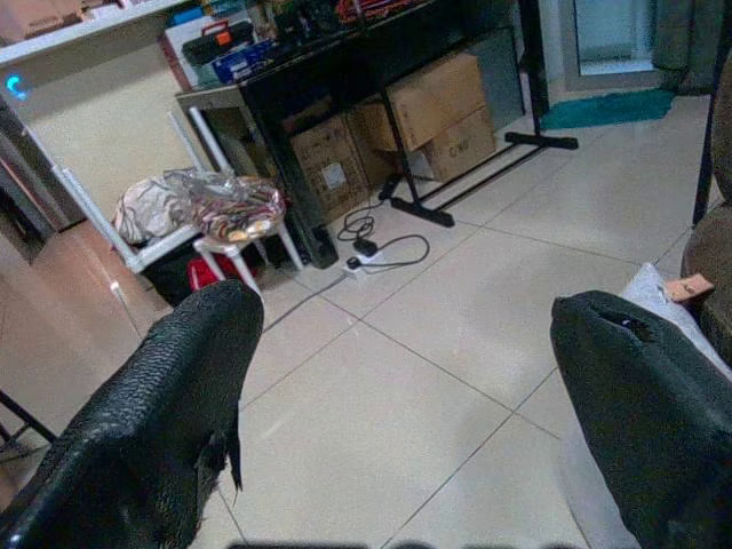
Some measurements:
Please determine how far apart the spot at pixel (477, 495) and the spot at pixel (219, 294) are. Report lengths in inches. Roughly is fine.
Approx. 35 inches.
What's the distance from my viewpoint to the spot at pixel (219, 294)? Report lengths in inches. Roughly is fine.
Approx. 4 inches.
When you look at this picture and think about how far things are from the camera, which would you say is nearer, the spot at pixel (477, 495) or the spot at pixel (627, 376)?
The spot at pixel (627, 376).
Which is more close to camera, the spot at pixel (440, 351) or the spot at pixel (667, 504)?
The spot at pixel (667, 504).
